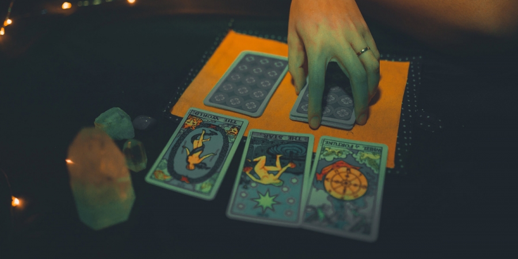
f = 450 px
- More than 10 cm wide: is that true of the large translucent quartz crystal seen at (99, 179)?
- no
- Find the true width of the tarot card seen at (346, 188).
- 7.2 cm
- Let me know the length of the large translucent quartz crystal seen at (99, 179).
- 10.2 cm
